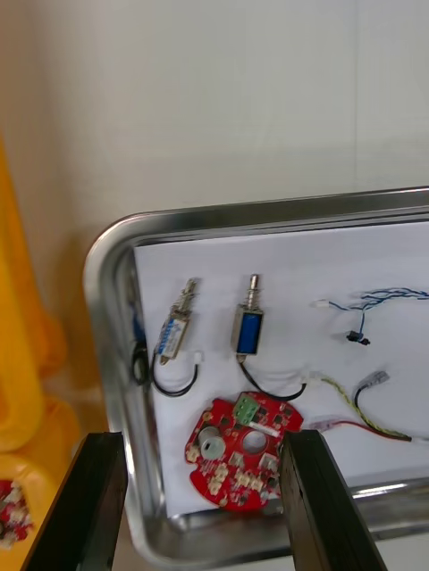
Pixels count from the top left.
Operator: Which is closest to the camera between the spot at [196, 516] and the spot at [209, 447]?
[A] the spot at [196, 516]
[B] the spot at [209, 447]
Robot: B
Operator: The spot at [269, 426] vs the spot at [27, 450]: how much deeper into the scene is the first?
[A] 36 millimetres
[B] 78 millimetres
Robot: B
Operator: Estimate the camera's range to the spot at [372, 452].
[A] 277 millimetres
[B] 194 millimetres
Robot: A
